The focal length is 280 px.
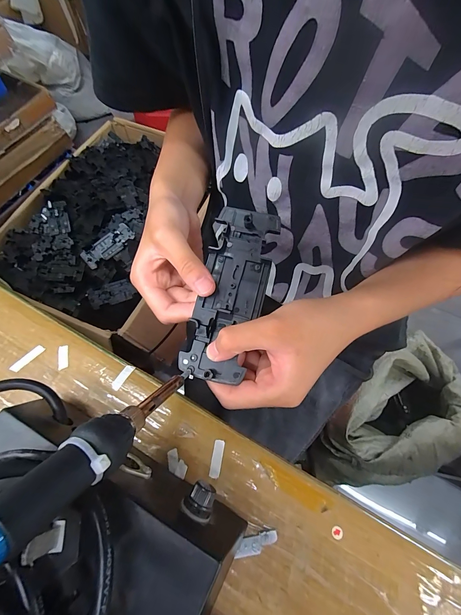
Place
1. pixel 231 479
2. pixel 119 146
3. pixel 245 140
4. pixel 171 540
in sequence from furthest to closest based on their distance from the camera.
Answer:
pixel 119 146 > pixel 245 140 > pixel 231 479 > pixel 171 540

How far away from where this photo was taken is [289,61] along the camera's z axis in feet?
0.611

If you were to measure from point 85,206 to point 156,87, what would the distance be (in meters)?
0.516

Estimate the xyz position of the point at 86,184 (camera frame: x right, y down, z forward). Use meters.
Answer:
(-0.387, -0.331, 0.759)

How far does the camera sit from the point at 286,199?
0.271 metres

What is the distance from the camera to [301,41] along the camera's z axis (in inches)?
6.94

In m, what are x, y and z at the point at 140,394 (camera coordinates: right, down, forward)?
(-0.061, 0.058, 0.190)

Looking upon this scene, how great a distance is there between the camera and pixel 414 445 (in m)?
0.608

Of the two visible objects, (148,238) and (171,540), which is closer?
(171,540)

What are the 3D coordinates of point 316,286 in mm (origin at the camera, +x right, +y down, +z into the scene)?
(101, -24, 331)

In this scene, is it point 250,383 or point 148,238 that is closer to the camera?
point 250,383

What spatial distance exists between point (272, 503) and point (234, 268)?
15.1 centimetres

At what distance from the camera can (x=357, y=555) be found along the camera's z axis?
15.4cm

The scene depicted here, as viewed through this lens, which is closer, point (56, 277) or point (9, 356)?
point (9, 356)

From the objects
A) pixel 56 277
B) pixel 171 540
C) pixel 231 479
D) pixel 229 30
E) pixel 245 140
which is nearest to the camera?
pixel 171 540

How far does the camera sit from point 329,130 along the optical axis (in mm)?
208

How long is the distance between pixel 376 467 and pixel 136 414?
2.207 ft

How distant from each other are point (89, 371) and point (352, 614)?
0.201 m

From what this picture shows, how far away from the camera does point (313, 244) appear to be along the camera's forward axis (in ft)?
0.989

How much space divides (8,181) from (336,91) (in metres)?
0.892

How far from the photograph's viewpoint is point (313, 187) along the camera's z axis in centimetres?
25.0

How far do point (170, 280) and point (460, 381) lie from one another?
83.0cm

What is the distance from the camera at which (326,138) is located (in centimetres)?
21.3
